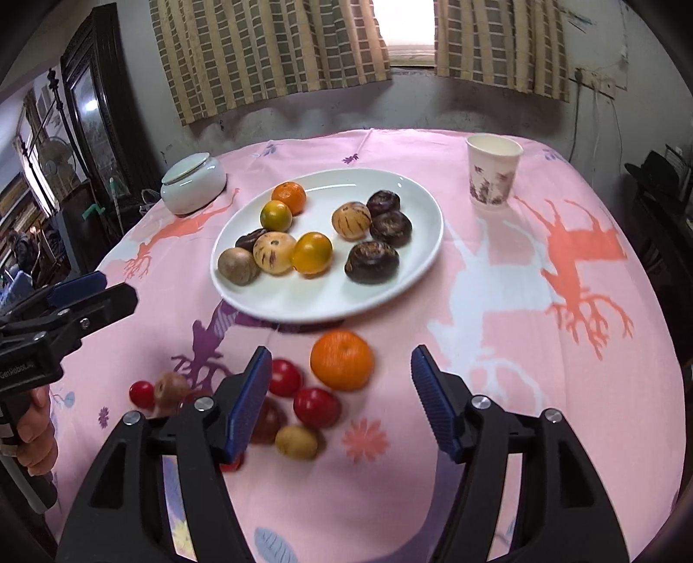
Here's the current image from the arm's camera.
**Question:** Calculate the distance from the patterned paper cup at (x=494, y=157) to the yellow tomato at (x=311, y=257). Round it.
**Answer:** 9 inches

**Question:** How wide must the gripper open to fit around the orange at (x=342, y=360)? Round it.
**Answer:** 2 inches

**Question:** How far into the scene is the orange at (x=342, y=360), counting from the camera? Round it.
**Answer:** 7 inches

